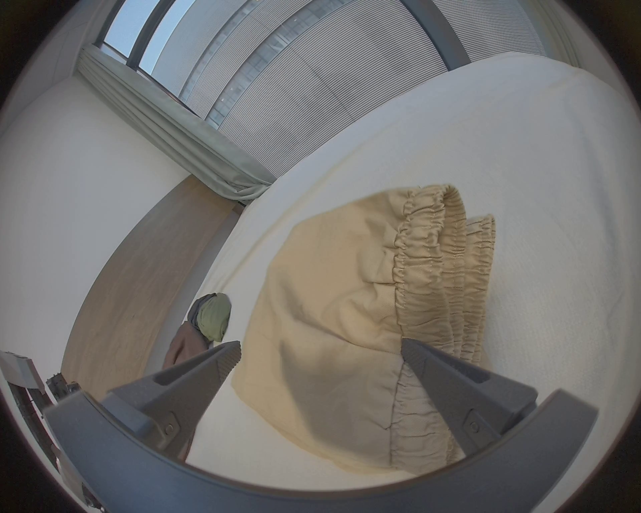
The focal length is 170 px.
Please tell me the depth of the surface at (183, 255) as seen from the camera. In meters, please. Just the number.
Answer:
0.782
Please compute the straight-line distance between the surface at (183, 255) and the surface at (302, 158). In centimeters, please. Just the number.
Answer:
91.6
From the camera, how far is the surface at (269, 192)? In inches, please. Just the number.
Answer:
35.8
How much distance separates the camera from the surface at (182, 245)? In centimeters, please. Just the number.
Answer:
79.1
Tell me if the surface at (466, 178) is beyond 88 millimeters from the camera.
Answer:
yep
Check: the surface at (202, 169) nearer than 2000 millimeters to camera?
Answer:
yep
